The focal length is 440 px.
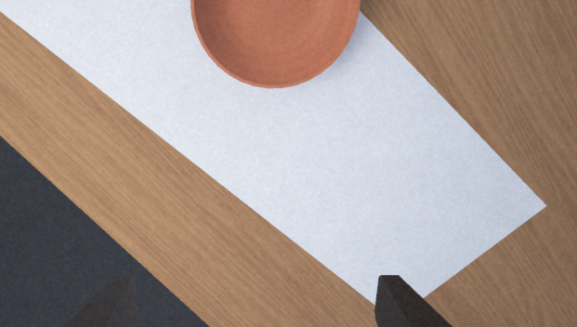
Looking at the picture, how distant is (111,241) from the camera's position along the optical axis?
4.835 feet

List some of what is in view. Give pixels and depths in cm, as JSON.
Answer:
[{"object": "bowl", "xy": [275, 6], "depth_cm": 38.3}]

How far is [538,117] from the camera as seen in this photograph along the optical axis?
0.455 m

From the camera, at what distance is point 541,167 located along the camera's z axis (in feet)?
1.572

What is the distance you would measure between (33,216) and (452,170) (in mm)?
1406

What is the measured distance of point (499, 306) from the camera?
55.4cm

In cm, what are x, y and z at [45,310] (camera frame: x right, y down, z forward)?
(-91.9, 55.6, 157.2)

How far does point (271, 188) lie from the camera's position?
462 millimetres

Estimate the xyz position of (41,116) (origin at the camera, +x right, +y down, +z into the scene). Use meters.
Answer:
(-0.244, -0.046, 0.408)

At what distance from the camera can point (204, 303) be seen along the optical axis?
519mm

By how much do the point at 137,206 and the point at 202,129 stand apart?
0.115 metres

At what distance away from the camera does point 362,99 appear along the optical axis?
0.431 metres

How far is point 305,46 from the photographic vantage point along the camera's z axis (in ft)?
1.300
